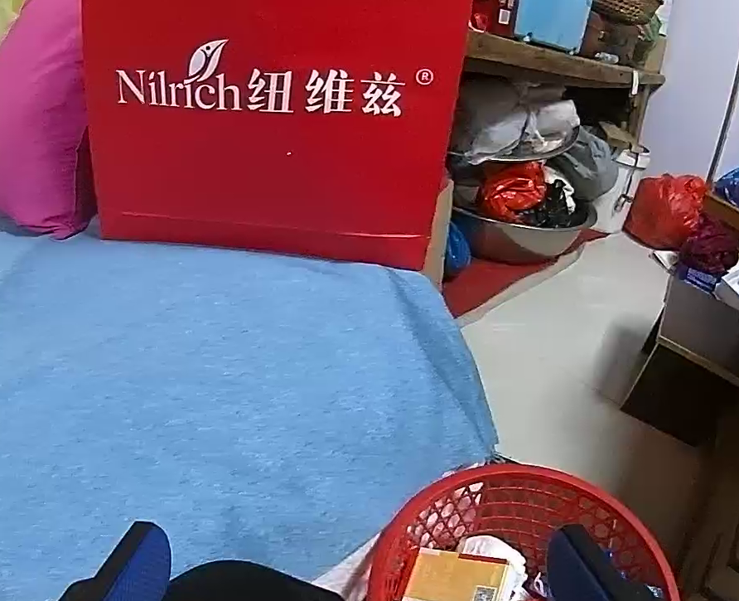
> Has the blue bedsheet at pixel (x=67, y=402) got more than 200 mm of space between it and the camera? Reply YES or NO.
YES.
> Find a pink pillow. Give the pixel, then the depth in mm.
(x=26, y=112), 464 mm
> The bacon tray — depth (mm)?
I can't tell, because I don't see any bacon tray.
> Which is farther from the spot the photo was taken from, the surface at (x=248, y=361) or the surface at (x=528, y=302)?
The surface at (x=528, y=302).
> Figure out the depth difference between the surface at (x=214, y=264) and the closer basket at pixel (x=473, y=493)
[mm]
84 mm.
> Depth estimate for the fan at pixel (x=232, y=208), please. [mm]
I'd need a view that shows the fan, and this one doesn't.
